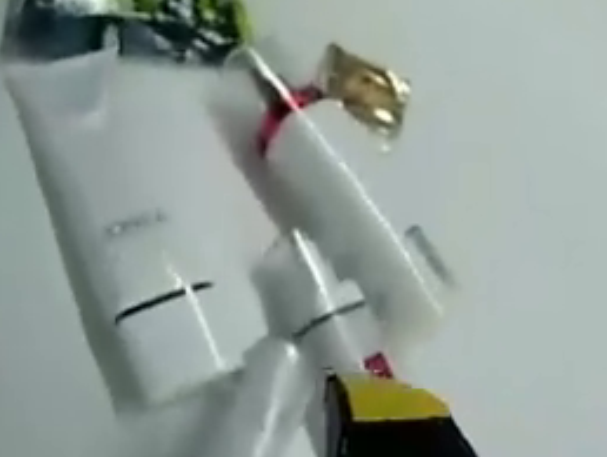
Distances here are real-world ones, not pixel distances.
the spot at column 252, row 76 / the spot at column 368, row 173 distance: 79 millimetres
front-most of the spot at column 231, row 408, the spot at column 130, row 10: the spot at column 231, row 408
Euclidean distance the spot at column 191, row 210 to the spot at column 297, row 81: 85 millimetres
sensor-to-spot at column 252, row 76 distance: 252 millimetres
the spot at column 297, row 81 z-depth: 249 millimetres
